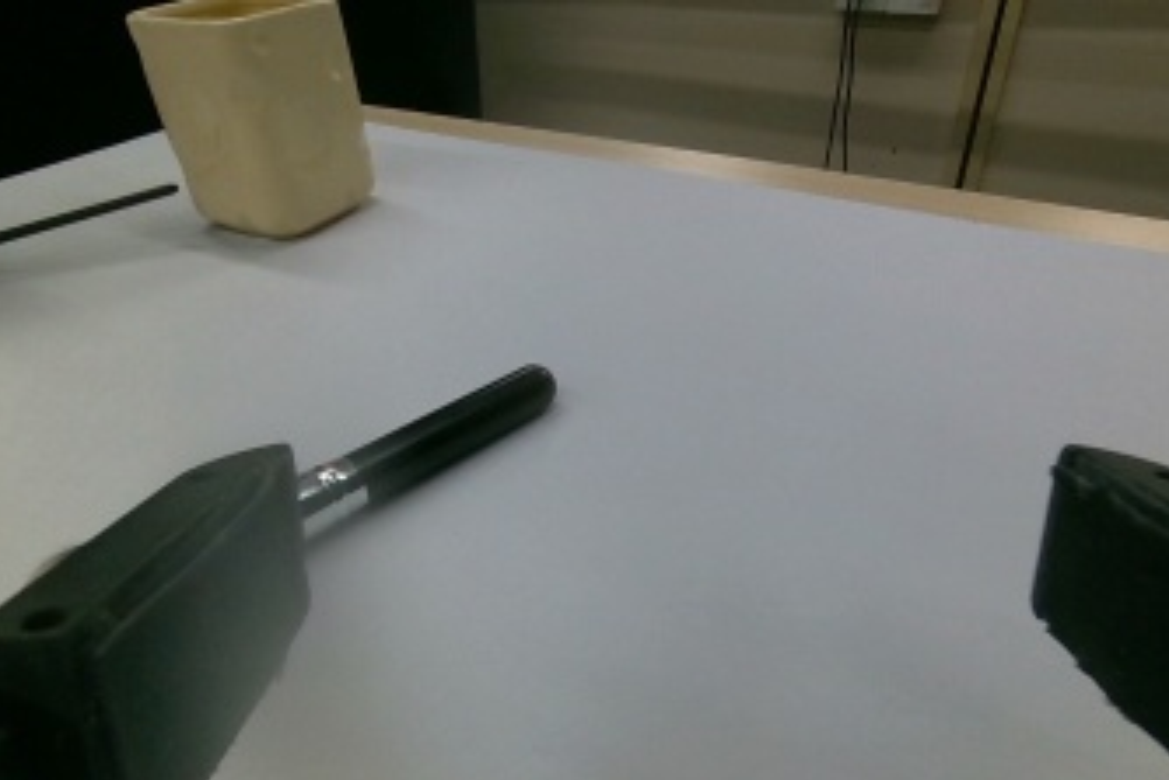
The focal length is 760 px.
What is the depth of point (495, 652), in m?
0.191
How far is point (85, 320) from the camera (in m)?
0.347
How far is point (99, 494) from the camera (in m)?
0.247
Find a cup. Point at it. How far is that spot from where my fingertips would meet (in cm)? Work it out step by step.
Where the fingertips would meet: at (660, 462), depth ≈ 11.2 cm
Cup: at (250, 71), depth ≈ 35.6 cm
Forward = object depth - fingertip depth = 35.6 - 11.2 = 24.4 cm
Right of the fingertips ≈ -17.4 cm
Down from the fingertips ≈ -17.0 cm
Straight-line distance = √(forward² + right² + down²) = √(24.4² + (-17.4)² + (-17.0)²) = 34.5 cm
